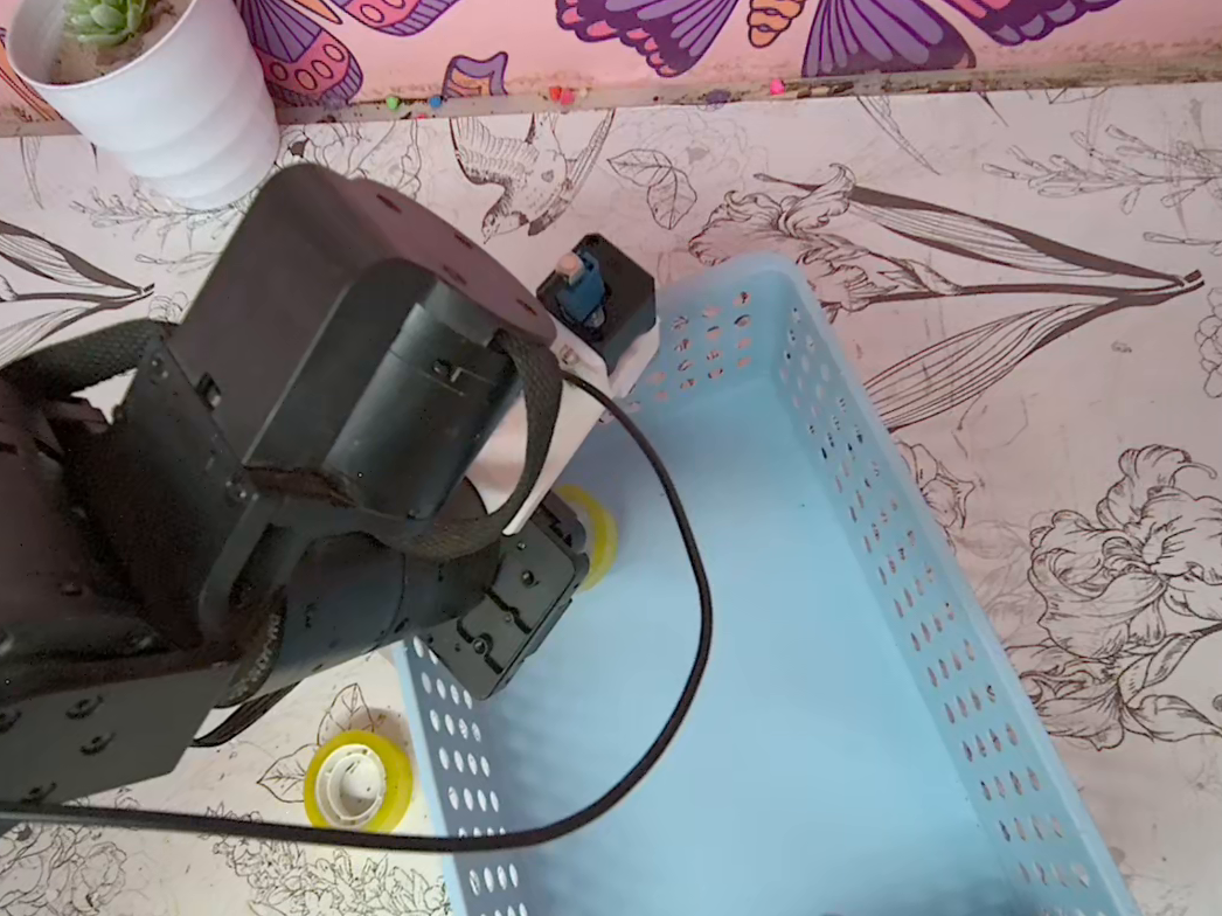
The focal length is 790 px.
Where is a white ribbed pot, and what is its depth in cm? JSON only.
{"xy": [174, 111], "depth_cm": 46.6}
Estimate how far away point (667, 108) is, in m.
0.49
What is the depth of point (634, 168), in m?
0.48
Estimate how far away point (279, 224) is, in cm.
16.1
